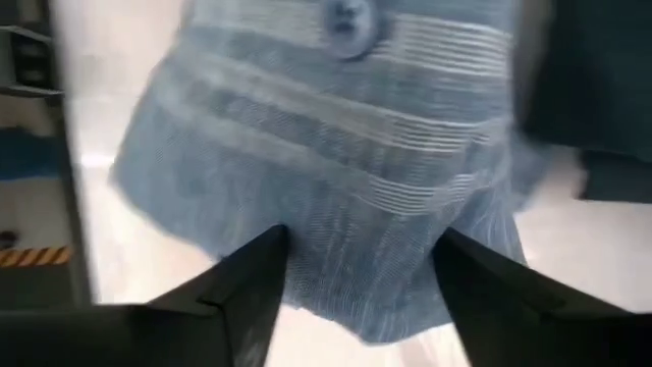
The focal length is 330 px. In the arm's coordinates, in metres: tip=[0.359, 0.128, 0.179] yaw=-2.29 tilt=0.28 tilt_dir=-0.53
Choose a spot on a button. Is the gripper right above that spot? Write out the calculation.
Button: at (344, 20)
Where the gripper would land: (360, 241)
Gap right in the picture ≈ -0.006 m
Gap up in the picture ≈ 0.069 m
Picture right, in the arm's axes = (cos(yaw), sin(yaw)) = (cos(-2.29), sin(-2.29)) = (-0.659, -0.752)
Picture up, in the arm's axes = (-sin(yaw), cos(yaw)) = (0.752, -0.659)
Move = gap right × picture right + gap up × picture up = -0.006 × (-0.659, -0.752) + 0.069 × (0.752, -0.659) = (0.056, -0.041) m
Goal = tip + move = (0.359, 0.128) + (0.056, -0.041) = (0.415, 0.087) m
Length of the move = √(0.056² + (-0.041)²) = 0.069 m
Lined up (within 0.02 m)? 0.069 ≥ 0.02, so no
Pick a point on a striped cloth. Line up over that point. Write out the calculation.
Striped cloth: at (349, 151)
Where the gripper would land: (360, 241)
Gap right in the picture ≈ -0.004 m
Gap up in the picture ≈ 0.030 m
Picture right, in the arm's axes = (cos(yaw), sin(yaw)) = (cos(-2.29), sin(-2.29)) = (-0.659, -0.752)
Picture up, in the arm's axes = (-sin(yaw), cos(yaw)) = (0.752, -0.659)
Move = gap right × picture right + gap up × picture up = -0.004 × (-0.659, -0.752) + 0.030 × (0.752, -0.659) = (0.025, -0.017) m
Goal = tip + move = (0.359, 0.128) + (0.025, -0.017) = (0.384, 0.111) m
Length of the move = √(0.025² + (-0.017)²) = 0.030 m
Lined up before the move (within 0.02 m)? 0.030 ≥ 0.02, so no
